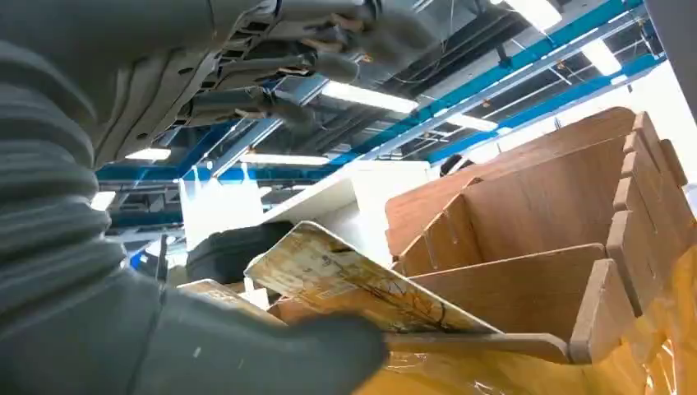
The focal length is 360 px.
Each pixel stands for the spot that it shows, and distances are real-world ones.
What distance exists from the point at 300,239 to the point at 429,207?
22.8 centimetres

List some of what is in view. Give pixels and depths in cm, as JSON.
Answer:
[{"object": "card", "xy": [362, 276], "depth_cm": 8.5}]

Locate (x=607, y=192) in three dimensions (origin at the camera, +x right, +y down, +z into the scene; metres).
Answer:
(0.135, -0.006, 0.189)

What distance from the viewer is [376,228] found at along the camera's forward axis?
631 millimetres

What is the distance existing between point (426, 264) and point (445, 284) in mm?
54

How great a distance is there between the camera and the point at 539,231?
0.214 metres

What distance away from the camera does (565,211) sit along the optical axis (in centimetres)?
20.4

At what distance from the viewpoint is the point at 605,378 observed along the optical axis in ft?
0.223

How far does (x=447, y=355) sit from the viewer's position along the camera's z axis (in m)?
0.093

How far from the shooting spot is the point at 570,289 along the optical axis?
11.2 cm

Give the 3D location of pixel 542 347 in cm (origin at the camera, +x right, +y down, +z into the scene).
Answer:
(3.9, 3.0, 7.3)

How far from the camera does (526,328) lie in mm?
123

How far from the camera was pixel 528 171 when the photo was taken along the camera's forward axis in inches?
8.46

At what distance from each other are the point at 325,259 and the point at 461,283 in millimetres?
75

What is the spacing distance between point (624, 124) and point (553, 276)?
128mm
